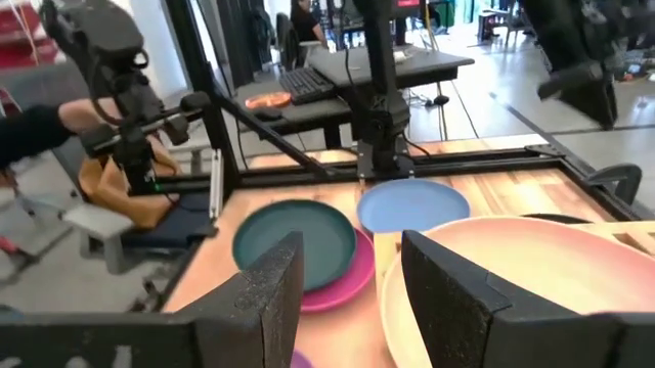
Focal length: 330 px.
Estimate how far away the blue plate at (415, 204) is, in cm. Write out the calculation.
Real size ≈ 19.4 cm
Opposite edges: (357, 207), (466, 202)
Size in the image = √((466 - 357)² + (207 - 202)²) = 109 px
Distance from the camera = focal length × real size / size in the image = 330 × 19.4 / 109 = 58.7 cm
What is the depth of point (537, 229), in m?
0.267
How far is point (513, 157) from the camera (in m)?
0.746
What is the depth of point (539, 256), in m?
0.263
